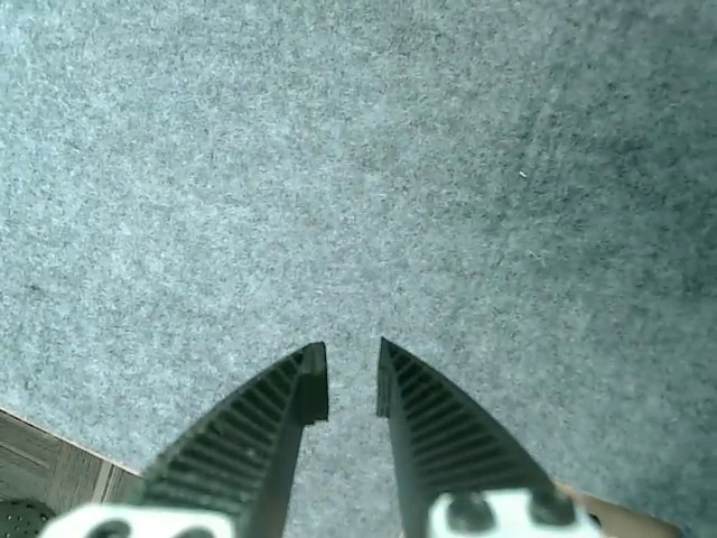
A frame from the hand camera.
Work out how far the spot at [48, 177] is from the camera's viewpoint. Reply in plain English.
Estimated at 26.8 cm.
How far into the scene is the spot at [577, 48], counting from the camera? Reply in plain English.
Looks like 21.3 cm.
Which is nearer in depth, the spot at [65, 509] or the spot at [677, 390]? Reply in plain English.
It's the spot at [677, 390].
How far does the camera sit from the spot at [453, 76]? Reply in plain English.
About 22.4 cm.
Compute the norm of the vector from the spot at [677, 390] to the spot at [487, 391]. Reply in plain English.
~8.0 cm
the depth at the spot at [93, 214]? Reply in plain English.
The spot at [93, 214] sits about 26.6 cm away.
